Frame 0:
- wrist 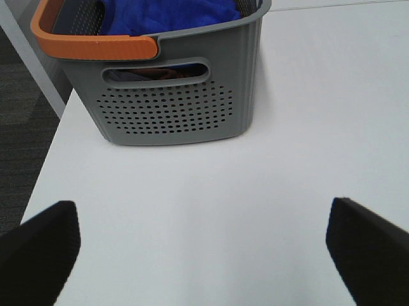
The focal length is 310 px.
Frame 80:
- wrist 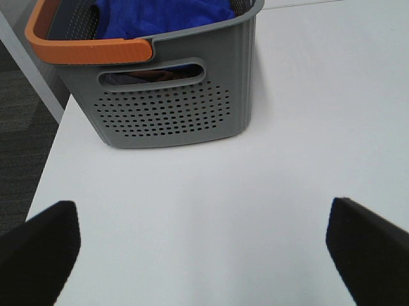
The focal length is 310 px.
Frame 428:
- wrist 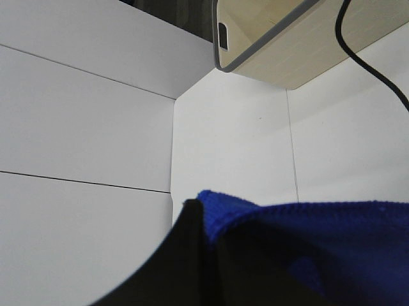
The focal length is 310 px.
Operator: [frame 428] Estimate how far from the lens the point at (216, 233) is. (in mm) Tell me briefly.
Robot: Close to 91 mm.
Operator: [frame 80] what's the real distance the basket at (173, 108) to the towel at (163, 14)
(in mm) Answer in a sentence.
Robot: It comes to 241 mm.
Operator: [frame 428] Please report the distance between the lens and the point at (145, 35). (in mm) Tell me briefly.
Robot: Around 1323 mm.
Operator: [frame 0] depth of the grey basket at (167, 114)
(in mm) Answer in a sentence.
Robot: Its depth is about 410 mm.
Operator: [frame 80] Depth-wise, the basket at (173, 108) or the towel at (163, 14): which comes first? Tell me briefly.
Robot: Going with the basket.
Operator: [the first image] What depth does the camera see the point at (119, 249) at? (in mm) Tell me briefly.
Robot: Close to 373 mm.
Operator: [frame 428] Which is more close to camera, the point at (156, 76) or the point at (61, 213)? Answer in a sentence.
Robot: The point at (61, 213) is closer to the camera.
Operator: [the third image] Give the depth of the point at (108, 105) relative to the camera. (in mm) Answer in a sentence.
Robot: It's 1153 mm away.
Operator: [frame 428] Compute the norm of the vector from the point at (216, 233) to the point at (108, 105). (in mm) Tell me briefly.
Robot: Straight line: 1127 mm.
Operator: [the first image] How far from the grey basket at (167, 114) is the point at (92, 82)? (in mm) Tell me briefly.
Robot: Somewhere around 98 mm.
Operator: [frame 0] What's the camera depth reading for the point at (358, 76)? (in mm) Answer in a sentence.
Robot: Its depth is about 529 mm.
